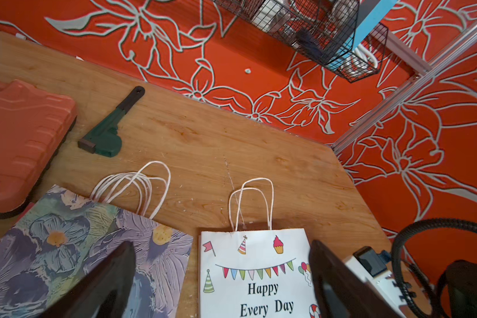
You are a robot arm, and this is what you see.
Input: How do I get my jaws over to the bag at (256, 281)? Need all three directions. [mm]
Output: 57 mm right, 236 mm down and 115 mm forward in the gripper frame.
